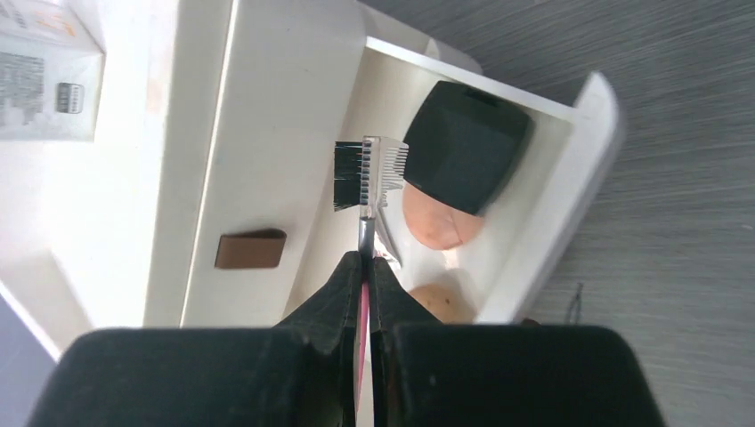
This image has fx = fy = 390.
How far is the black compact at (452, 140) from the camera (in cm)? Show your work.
Physical size ≈ 6.6 cm
Edge pixels: (413, 121), (514, 171)
Size in pixels = √((514 - 413)² + (171 - 121)²) = 113 px
Depth = focal length × physical size / size in pixels = 390 × 6.6 / 113 = 22.8 cm
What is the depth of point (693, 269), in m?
0.25
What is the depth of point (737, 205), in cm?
23.1
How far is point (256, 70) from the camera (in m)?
0.17
